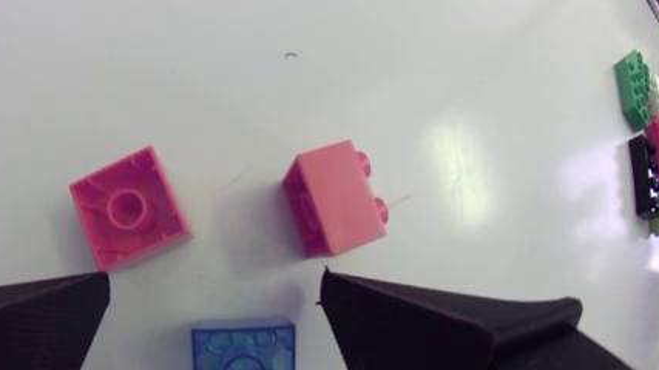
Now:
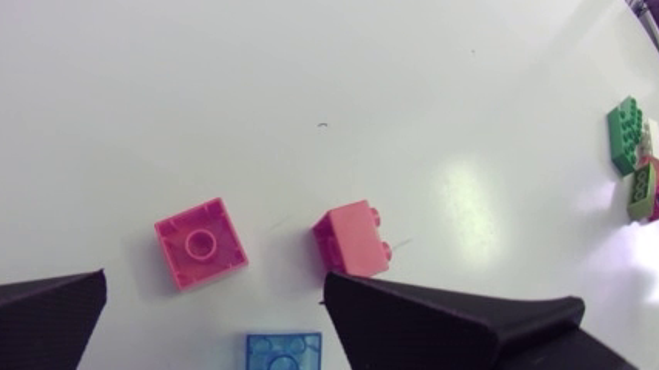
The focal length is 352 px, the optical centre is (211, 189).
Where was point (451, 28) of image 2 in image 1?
out of view
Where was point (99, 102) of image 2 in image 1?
[25, 51]
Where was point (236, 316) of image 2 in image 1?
[178, 303]
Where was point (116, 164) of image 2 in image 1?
[38, 118]
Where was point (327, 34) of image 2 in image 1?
out of view
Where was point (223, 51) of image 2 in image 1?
out of view
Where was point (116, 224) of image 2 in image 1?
[36, 190]
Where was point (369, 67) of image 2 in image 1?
out of view
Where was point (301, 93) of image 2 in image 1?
[262, 22]
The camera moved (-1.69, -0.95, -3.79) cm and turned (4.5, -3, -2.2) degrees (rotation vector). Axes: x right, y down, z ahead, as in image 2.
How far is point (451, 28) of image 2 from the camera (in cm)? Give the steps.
In image 1: out of view, so can't triangulate
Estimated depth ≈ 20.2 cm
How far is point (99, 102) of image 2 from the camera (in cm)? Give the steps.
In image 1: (25, 51)
Lens distortion: too large to triangulate
Estimated depth ≈ 19.9 cm
